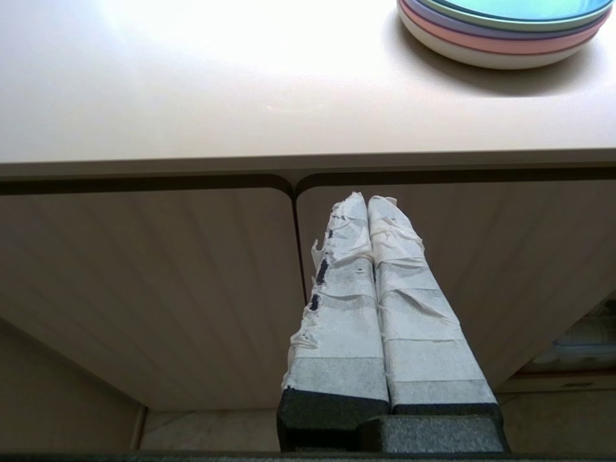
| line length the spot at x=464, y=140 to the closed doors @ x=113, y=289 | 430 millimeters |
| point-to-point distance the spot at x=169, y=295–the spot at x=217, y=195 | 219 millimeters |
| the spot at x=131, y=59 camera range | 410 millimeters |
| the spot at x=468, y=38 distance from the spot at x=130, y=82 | 302 millimeters |
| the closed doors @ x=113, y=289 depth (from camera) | 516 millimeters |
